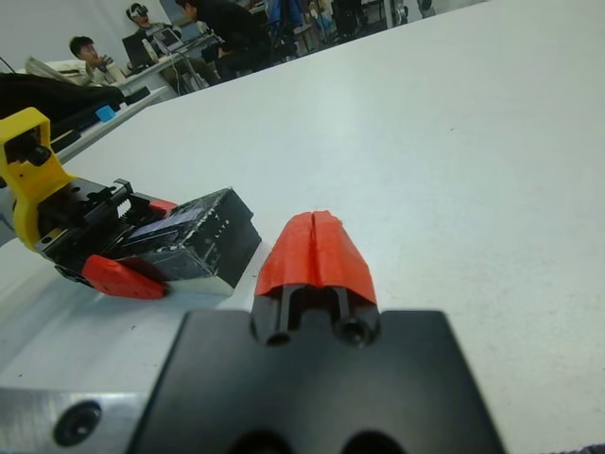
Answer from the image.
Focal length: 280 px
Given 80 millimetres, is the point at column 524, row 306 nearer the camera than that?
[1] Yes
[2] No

[2] No

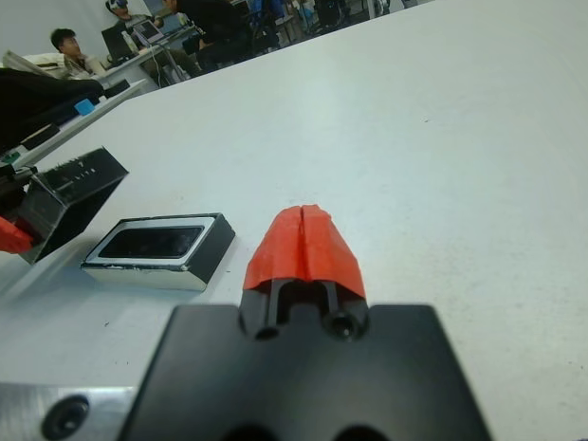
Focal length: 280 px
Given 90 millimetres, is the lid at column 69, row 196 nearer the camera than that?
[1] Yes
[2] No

[2] No

